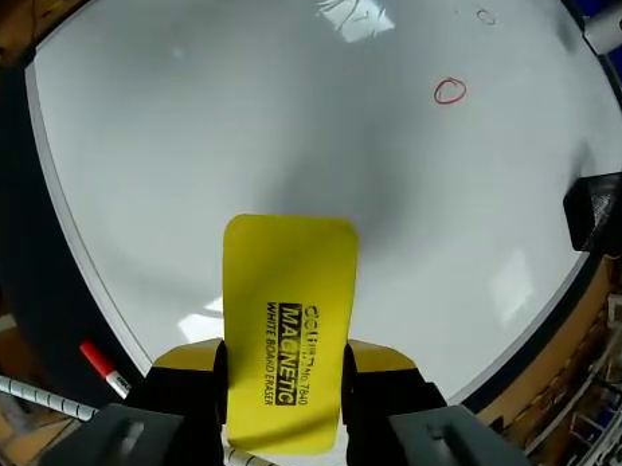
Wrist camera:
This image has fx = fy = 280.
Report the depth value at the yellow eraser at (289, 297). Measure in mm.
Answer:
100
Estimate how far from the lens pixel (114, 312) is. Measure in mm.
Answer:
187
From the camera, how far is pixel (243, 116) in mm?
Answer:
194
